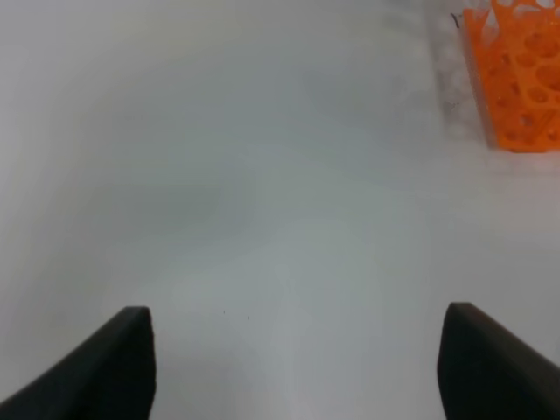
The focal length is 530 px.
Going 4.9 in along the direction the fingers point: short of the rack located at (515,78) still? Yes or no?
yes
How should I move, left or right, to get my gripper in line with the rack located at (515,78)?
right
